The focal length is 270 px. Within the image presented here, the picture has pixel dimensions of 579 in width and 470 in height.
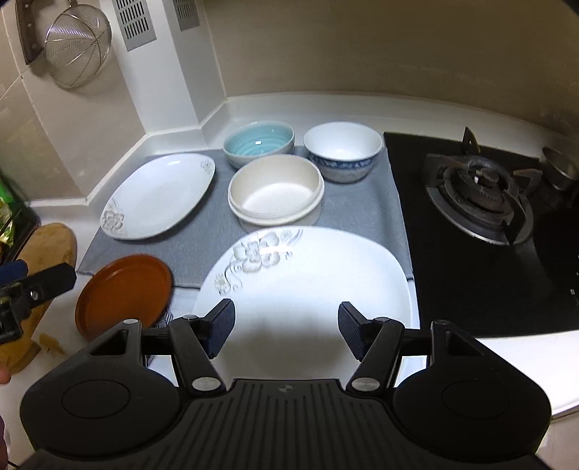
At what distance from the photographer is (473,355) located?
63 mm

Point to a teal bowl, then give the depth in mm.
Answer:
(258, 142), 469 mm

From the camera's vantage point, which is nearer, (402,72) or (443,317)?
(443,317)

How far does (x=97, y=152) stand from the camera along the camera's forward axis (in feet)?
1.380

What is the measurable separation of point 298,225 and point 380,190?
135mm

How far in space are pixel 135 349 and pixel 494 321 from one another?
0.325 meters

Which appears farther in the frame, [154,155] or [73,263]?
[154,155]

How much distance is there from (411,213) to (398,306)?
0.158 m

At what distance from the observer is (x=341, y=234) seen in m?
0.302

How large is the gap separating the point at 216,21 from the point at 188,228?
1.555ft

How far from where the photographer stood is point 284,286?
29.8 cm

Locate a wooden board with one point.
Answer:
(47,246)

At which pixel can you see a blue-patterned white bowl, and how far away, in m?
[342,150], 0.417 m

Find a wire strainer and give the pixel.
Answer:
[76, 47]

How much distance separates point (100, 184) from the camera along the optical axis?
43.7 centimetres

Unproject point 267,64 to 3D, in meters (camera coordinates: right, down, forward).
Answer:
(-0.034, -0.397, 0.517)

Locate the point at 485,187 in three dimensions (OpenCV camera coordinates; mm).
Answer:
(301, -80, 312)

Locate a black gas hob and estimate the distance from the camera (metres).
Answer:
(481,202), 0.305 metres

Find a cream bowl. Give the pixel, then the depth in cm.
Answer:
(277, 191), 40.4 cm

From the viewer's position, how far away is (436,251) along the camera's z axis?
29.6 cm

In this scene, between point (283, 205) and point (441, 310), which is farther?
point (283, 205)

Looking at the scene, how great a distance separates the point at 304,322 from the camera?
268 millimetres

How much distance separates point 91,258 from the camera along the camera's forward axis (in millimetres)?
381
